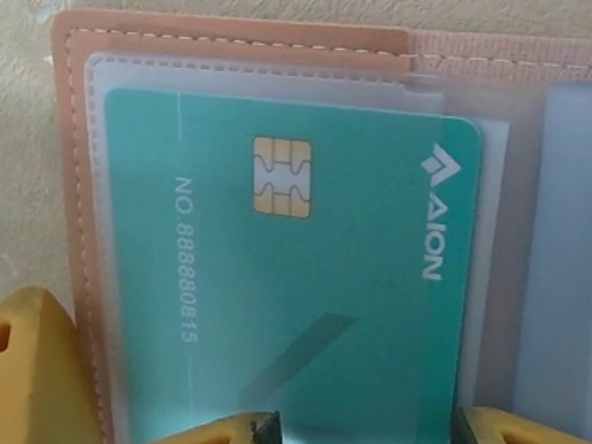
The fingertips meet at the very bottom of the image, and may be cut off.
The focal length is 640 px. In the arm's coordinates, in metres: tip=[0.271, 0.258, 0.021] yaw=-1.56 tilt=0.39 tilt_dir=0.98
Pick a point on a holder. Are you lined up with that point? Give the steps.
Holder: at (239, 44)
Where the gripper would land: (378, 422)
Gap right in the image ≈ -0.022 m
Gap up in the image ≈ 0.056 m
Image right, in the arm's axes = (cos(yaw), sin(yaw)) = (cos(-1.56), sin(-1.56)) = (0.011, -1.000)
Image up, in the arm's axes = (-sin(yaw), cos(yaw)) = (1.000, 0.011)
Move = gap right · image right + gap up · image up = -0.022 · (0.011, -1.000) + 0.056 · (1.000, 0.011) = (0.056, 0.023) m
New position = tip + move = (0.271, 0.258) + (0.056, 0.023) = (0.327, 0.281) m
Length of the move = √(0.056² + 0.023²) = 0.061 m
Lined up (within 0.02 m)? 0.061 ≥ 0.02, so no
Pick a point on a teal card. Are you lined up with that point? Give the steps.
Teal card: at (336, 246)
Where the gripper would land: (378, 422)
Gap right in the image ≈ -0.006 m
Gap up in the image ≈ 0.028 m
Image right, in the arm's axes = (cos(yaw), sin(yaw)) = (cos(-1.56), sin(-1.56)) = (0.011, -1.000)
Image up, in the arm's axes = (-sin(yaw), cos(yaw)) = (1.000, 0.011)
Move = gap right · image right + gap up · image up = -0.006 · (0.011, -1.000) + 0.028 · (1.000, 0.011) = (0.028, 0.006) m
New position = tip + move = (0.271, 0.258) + (0.028, 0.006) = (0.299, 0.264) m
Length of the move = √(0.028² + 0.006²) = 0.029 m
Lined up (within 0.02 m)? 0.029 ≥ 0.02, so no
